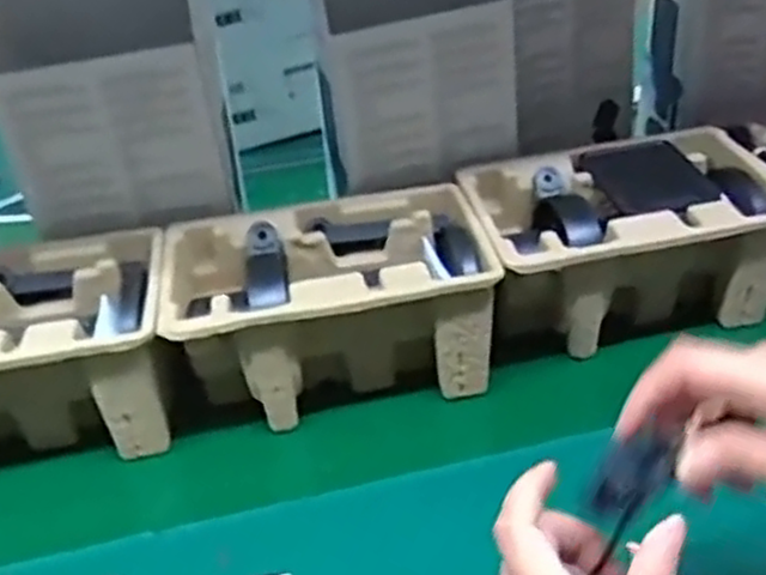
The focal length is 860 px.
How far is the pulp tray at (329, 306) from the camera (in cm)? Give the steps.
Edges: (157, 330), (504, 276)
Physical span ≈ 25.5 cm
Span in pixels = sqrt((504 - 157)^2 + (330 - 276)^2) = 351 px
Distance = focal length * physical span / span in pixels = 860 * 25.5 / 351 = 62.5 cm
